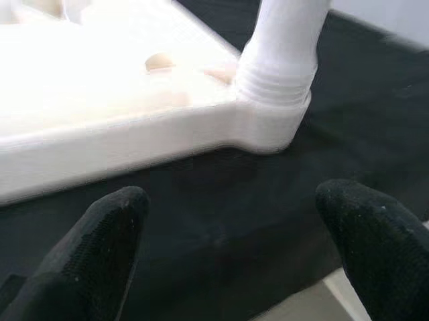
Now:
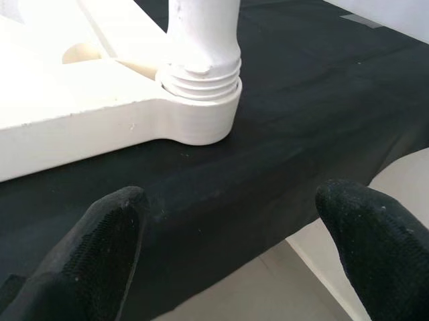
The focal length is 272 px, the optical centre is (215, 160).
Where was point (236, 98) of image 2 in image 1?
[304, 108]
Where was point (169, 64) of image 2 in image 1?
[245, 73]
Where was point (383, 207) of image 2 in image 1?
on the gripper
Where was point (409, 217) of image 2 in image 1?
on the gripper
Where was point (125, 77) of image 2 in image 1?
[204, 82]
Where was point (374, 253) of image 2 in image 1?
on the gripper
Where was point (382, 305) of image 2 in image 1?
on the gripper
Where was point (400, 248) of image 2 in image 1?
on the gripper
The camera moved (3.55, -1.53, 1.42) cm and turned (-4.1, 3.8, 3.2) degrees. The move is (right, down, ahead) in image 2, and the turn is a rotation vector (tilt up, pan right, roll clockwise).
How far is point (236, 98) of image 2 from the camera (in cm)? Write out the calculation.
In image 1: (304, 108)
Lens distortion: small
With the camera's turn undone = (304, 108) rotated by (4.1, -3.8, -3.2) degrees = (282, 84)
Shift in x = 282 - 236 = 46 px
Pixels from centre = 282 - 215 = 67 px
Depth = (focal length * move right - pixels from centre * move ahead) / shift = (272 * 3.55 - 67 * 1.42) / 46 = (965.6 - 95.14) / 46 = 870.46 / 46 = 18.9 cm
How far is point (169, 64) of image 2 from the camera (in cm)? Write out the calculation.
In image 1: (245, 73)
Lens distortion: small
With the camera's turn undone = (245, 73) rotated by (4.1, -3.8, -3.2) degrees = (222, 50)
Shift in x = 222 - 169 = 53 px
Pixels from centre = 222 - 215 = 7 px
Depth = (focal length * move right - pixels from centre * move ahead) / shift = (272 * 3.55 - 7 * 1.42) / 53 = (965.6 - 9.94) / 53 = 955.66 / 53 = 18.0 cm
